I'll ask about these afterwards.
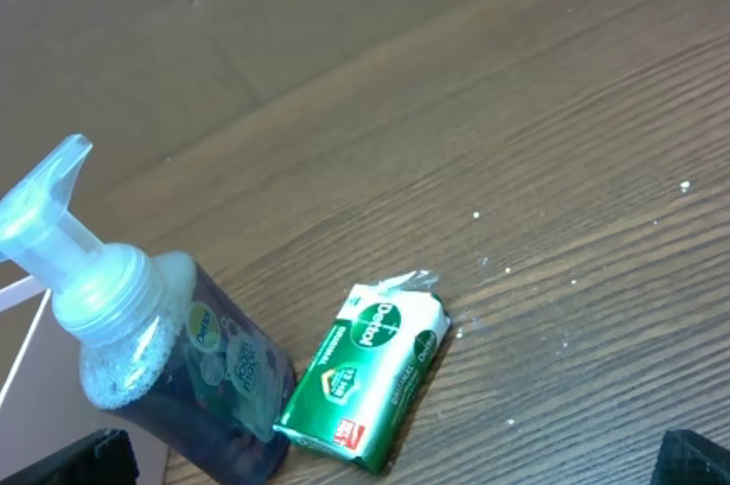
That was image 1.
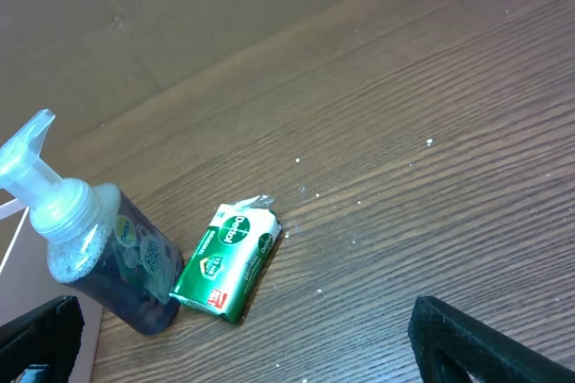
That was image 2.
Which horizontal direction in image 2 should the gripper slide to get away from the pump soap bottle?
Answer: right
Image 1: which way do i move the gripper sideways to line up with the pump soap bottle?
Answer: left
